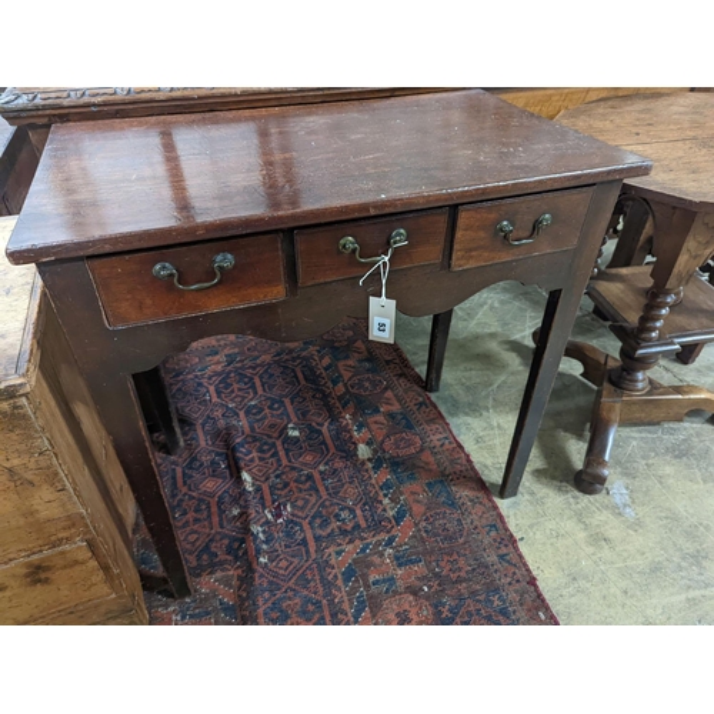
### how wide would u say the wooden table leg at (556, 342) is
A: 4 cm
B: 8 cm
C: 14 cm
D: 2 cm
A: 4 cm

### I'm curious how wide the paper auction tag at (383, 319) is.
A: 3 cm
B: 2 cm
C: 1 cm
A: 3 cm

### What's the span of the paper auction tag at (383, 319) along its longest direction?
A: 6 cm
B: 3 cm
A: 6 cm

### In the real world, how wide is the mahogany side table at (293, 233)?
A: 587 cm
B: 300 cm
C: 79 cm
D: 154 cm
C: 79 cm

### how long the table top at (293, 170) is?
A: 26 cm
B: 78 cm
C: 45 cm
B: 78 cm

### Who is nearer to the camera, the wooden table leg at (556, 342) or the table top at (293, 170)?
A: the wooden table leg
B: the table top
B: the table top

